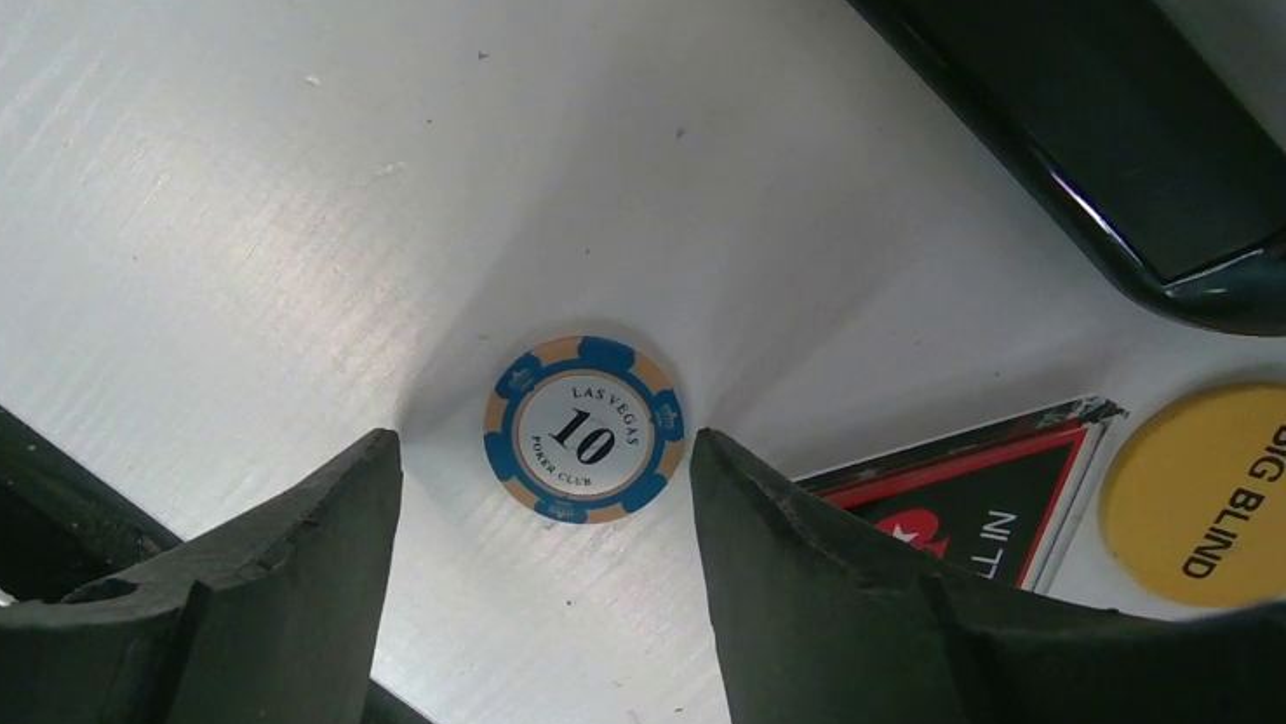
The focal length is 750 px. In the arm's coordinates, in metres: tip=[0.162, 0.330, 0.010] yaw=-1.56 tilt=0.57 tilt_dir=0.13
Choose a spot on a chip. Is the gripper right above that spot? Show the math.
Chip: at (587, 430)
Spot straight below the gripper: (548, 433)
Offset right in the image: about 0.008 m
Offset up in the image: about 0.001 m
Image right, in the arm's axes = (cos(yaw), sin(yaw)) = (cos(-1.56), sin(-1.56)) = (0.011, -1.000)
Image up, in the arm's axes = (-sin(yaw), cos(yaw)) = (1.000, 0.011)
Move = offset right * image right + offset up * image up = 0.008 * (0.011, -1.000) + 0.001 * (1.000, 0.011) = (0.001, -0.008) m
Goal = tip + move = (0.162, 0.330) + (0.001, -0.008) = (0.163, 0.322) m
Length of the move = sqrt(0.001^2 + (-0.008)^2) = 0.008 m
Lined up (within 0.02 m)? 0.008 < 0.02, so yes
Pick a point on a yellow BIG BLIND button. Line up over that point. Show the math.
Yellow BIG BLIND button: at (1196, 477)
Spot straight below the gripper: (548, 433)
Offset right in the image: about 0.126 m
Offset up in the image: about -0.004 m
Image right, in the arm's axes = (cos(yaw), sin(yaw)) = (cos(-1.56), sin(-1.56)) = (0.011, -1.000)
Image up, in the arm's axes = (-sin(yaw), cos(yaw)) = (1.000, 0.011)
Move = offset right * image right + offset up * image up = 0.126 * (0.011, -1.000) + (-0.004) * (1.000, 0.011) = (-0.003, -0.126) m
Goal = tip + move = (0.162, 0.330) + (-0.003, -0.126) = (0.159, 0.204) m
Length of the move = sqrt((-0.003)^2 + (-0.126)^2) = 0.126 m
Already lined up (within 0.02 m)? 0.126 >= 0.02, so no
